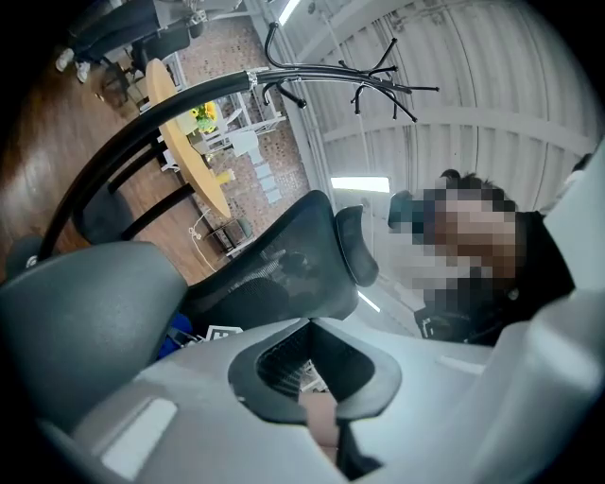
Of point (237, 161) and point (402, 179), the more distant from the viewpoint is point (237, 161).
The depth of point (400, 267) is 235 cm.
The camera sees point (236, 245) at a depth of 237 cm.
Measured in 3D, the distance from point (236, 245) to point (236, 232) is 24 cm.
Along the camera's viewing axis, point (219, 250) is 234 cm out.
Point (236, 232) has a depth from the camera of 240 cm.
